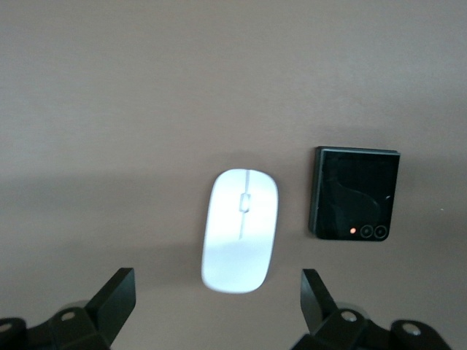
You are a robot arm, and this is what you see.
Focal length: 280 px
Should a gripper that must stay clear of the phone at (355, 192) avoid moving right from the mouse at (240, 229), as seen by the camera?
yes

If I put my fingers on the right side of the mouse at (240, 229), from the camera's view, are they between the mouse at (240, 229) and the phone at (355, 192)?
yes

